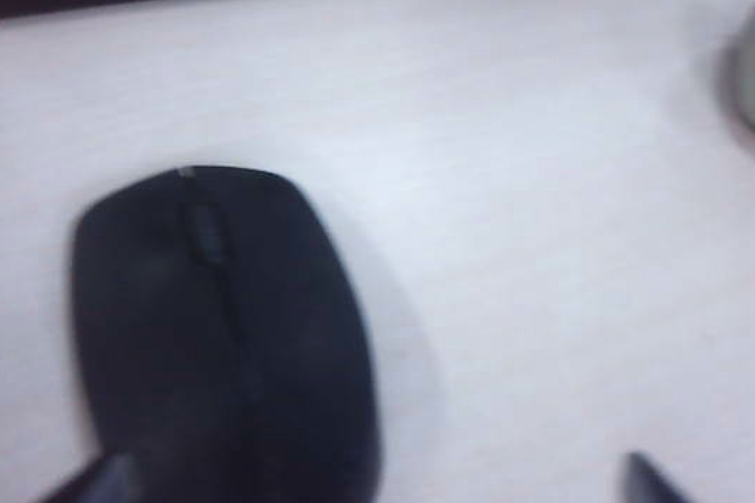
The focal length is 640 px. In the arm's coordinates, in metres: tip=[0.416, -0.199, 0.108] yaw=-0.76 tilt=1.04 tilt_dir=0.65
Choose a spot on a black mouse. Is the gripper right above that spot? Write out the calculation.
Black mouse: pixel (226, 368)
Spot straight below the gripper: (328, 489)
Gap right in the picture ~ -0.025 m
Gap up in the picture ~ 0.022 m
Picture right, in the arm's axes = (cos(yaw), sin(yaw)) = (cos(-0.76), sin(-0.76)) = (0.725, -0.689)
Picture up, in the arm's axes = (-sin(yaw), cos(yaw)) = (0.689, 0.725)
Move = gap right * picture right + gap up * picture up = -0.025 * (0.725, -0.689) + 0.022 * (0.689, 0.725) = (-0.003, 0.033) m
Goal = tip + move = (0.416, -0.199) + (-0.003, 0.033) = (0.413, -0.166) m
Distance to move = sqrt((-0.003)**2 + 0.033**2) = 0.033 m
Lined up (within 0.02 m)? 0.033 >= 0.02, so no
